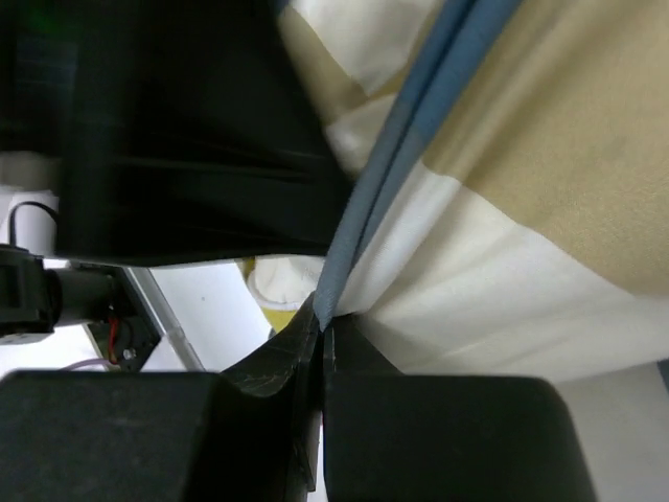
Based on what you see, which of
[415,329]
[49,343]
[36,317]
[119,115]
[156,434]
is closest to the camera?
[156,434]

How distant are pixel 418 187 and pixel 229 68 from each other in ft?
0.188

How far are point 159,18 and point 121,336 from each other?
1.471 ft

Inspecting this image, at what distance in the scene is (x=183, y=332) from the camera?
0.402 m

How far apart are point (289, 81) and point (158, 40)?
3.0 cm

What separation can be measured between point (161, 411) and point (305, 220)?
8.9 cm

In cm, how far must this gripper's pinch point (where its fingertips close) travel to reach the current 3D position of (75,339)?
49.8

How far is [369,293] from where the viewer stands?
0.395 ft

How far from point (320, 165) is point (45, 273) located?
1.356ft

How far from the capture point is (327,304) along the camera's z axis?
0.116 meters

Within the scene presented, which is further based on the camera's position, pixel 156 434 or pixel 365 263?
pixel 365 263

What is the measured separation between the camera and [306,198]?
11.6 centimetres

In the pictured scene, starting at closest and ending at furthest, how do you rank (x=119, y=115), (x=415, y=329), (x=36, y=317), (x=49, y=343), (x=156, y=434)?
(x=156, y=434), (x=119, y=115), (x=415, y=329), (x=36, y=317), (x=49, y=343)

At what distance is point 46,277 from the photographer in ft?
1.316

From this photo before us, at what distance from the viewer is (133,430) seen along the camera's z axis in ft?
0.101

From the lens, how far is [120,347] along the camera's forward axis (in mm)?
454

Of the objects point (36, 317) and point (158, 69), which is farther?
point (36, 317)

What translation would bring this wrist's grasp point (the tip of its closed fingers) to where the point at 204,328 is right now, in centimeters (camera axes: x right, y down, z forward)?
(-12.5, 5.7, 23.5)

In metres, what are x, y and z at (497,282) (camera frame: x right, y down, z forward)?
(0.046, 0.010, 0.123)

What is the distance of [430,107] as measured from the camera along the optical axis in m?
0.104

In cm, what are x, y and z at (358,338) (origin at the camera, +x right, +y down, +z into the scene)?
(0.3, 2.2, 9.9)

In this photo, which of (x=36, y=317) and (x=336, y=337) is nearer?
(x=336, y=337)

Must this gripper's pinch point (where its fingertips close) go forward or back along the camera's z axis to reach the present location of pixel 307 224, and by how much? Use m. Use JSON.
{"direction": "back", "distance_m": 0.030}

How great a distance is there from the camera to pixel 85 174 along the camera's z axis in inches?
3.33

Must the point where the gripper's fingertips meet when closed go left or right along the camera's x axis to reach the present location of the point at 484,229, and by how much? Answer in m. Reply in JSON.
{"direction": "right", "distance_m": 0.048}

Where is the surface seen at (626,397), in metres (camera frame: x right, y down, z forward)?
(0.141, 0.075, 0.202)

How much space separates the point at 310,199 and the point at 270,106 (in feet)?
0.091
